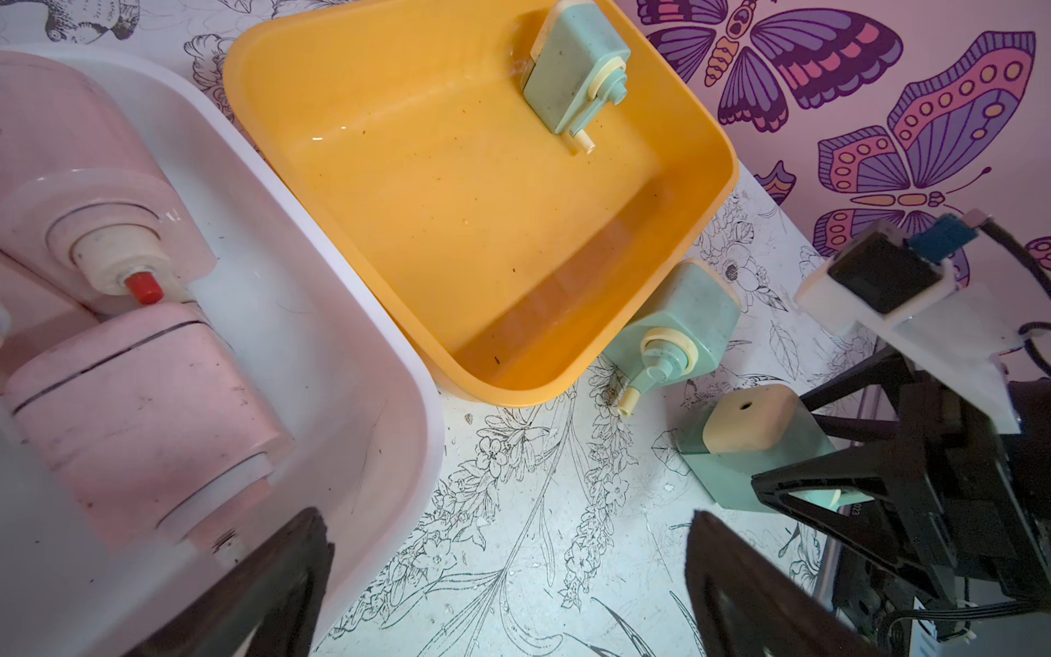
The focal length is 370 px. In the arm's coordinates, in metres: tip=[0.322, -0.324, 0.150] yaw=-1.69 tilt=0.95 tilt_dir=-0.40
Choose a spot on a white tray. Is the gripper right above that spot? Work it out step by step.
White tray: pixel (319, 345)
Going straight down, the gripper lands at: (421, 515)
Gap right in the picture ≈ -0.069 m
Gap up in the picture ≈ 0.085 m
Picture right, in the arm's axes = (cos(yaw), sin(yaw)) = (cos(-1.69), sin(-1.69)) = (-0.119, -0.993)
Picture up, in the arm's axes = (-sin(yaw), cos(yaw)) = (0.993, -0.119)
Move = gap right × picture right + gap up × picture up = -0.069 × (-0.119, -0.993) + 0.085 × (0.993, -0.119) = (0.093, 0.058) m
New position = tip + move = (0.322, -0.324) + (0.093, 0.058) = (0.415, -0.266) m
Distance to move = √(0.093² + 0.058²) = 0.110 m
Lined up (within 0.02 m)? 0.110 ≥ 0.02, so no
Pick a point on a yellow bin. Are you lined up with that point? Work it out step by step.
Yellow bin: pixel (512, 242)
Going straight down, the gripper lands at: (421, 515)
Gap right in the picture ≈ 0.053 m
Gap up in the picture ≈ 0.182 m
Picture right, in the arm's axes = (cos(yaw), sin(yaw)) = (cos(-1.69), sin(-1.69)) = (-0.119, -0.993)
Picture up, in the arm's axes = (-sin(yaw), cos(yaw)) = (0.993, -0.119)
Move = gap right × picture right + gap up × picture up = 0.053 × (-0.119, -0.993) + 0.182 × (0.993, -0.119) = (0.174, -0.074) m
New position = tip + move = (0.322, -0.324) + (0.174, -0.074) = (0.496, -0.398) m
Distance to move = √(0.174² + (-0.074)²) = 0.189 m
Lined up (within 0.02 m)? 0.189 ≥ 0.02, so no
